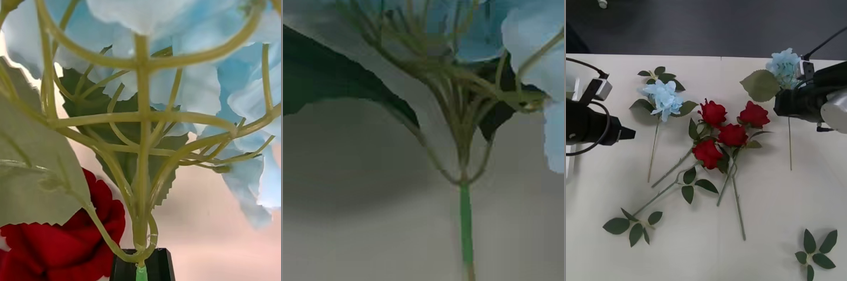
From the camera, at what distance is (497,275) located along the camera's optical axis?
0.775 ft

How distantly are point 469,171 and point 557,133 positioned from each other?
0.096m

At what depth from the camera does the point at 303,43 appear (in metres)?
0.219

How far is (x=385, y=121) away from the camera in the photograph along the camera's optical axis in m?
0.237

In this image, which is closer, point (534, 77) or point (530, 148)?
point (534, 77)

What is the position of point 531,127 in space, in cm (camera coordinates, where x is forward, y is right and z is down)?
(25.5, 4.7, -0.5)

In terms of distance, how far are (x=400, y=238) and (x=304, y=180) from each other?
0.045 metres

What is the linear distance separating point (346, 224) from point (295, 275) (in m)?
0.029

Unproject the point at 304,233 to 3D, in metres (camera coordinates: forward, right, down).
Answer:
(0.218, -0.047, 0.036)

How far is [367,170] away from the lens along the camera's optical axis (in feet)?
0.755

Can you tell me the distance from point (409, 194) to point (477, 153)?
3.6 cm

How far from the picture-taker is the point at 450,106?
0.206 m

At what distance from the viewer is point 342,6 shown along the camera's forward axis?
0.677ft

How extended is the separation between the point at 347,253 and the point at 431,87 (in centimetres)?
7.2

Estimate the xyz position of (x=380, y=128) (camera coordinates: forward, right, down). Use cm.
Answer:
(23.5, -1.8, -0.4)

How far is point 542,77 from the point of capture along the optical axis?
0.526ft

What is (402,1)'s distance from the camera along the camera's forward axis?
0.623 feet

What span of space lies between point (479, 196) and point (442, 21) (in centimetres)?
8.3

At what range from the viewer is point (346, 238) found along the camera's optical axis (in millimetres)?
222
